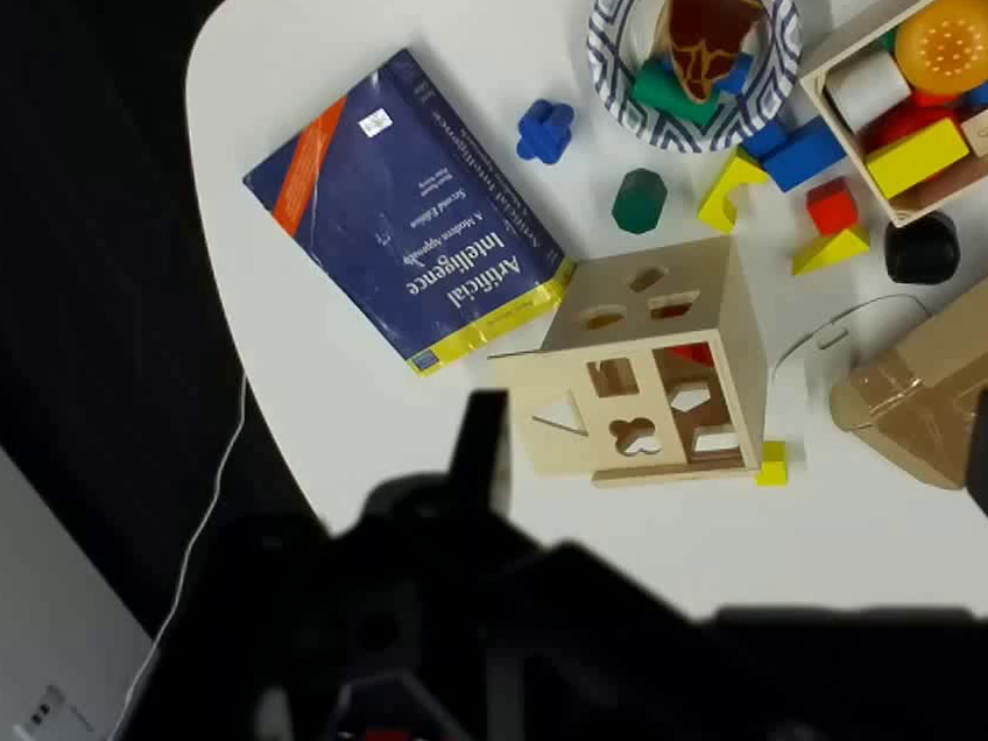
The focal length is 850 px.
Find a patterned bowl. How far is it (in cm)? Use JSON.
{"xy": [611, 55], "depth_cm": 63.7}
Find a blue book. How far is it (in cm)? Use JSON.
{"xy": [407, 223], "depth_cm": 72.2}
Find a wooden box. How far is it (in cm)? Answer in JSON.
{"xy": [655, 393], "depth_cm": 65.9}
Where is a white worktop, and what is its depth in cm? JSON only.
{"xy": [348, 393], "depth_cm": 91.6}
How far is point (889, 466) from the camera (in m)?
0.817
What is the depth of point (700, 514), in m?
0.907
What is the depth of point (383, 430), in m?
0.937
